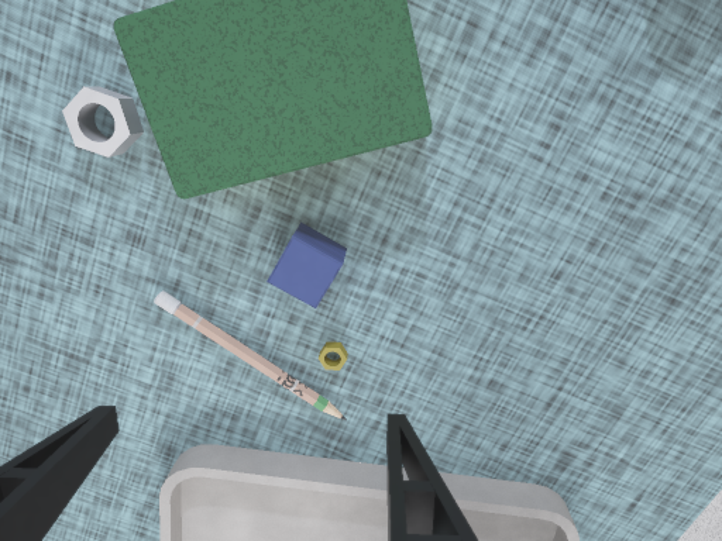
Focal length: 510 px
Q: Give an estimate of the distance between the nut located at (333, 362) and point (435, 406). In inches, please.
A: 2.4 inches
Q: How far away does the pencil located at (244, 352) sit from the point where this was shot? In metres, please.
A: 0.260 metres
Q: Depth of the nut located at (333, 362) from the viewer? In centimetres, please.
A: 26.3 centimetres
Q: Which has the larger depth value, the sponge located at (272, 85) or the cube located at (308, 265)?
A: The cube
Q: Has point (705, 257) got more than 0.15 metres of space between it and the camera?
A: Yes
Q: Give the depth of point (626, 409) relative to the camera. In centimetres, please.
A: 26.9 centimetres
